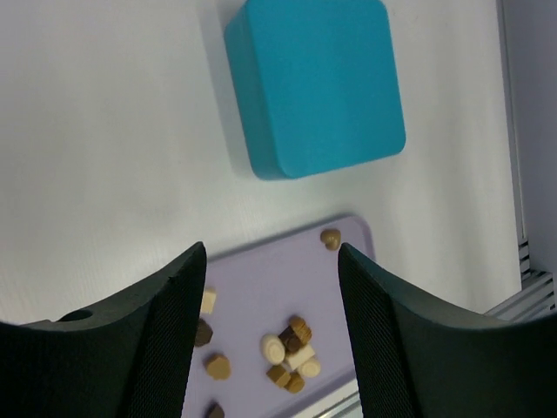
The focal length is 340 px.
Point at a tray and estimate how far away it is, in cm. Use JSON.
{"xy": [271, 282], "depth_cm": 40.8}
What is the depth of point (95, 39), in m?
0.315
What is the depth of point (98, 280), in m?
0.325
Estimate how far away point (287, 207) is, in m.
0.417
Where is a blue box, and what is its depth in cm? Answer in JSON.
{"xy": [314, 69], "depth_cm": 34.9}
